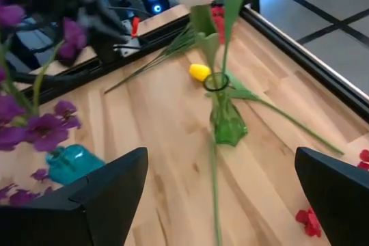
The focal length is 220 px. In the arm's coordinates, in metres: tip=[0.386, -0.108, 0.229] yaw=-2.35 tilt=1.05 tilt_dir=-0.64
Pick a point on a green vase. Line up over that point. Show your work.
Green vase: pixel (224, 126)
Spot straight below the gripper: (257, 244)
Error right in the image: about -0.026 m
Error up in the image: about 0.160 m
Image right, in the arm's axes = (cos(yaw), sin(yaw)) = (cos(-2.35), sin(-2.35)) = (-0.703, -0.711)
Image up, in the arm's axes = (-sin(yaw), cos(yaw)) = (0.711, -0.703)
Move = error right * image right + error up * image up = -0.026 * (-0.703, -0.711) + 0.160 * (0.711, -0.703) = (0.132, -0.094) m
New position = tip + move = (0.386, -0.108) + (0.132, -0.094) = (0.518, -0.202) m
Length of the move = sqrt(0.132^2 + (-0.094)^2) = 0.162 m
Lined up before the move (within 0.02 m)? 0.162 >= 0.02, so no
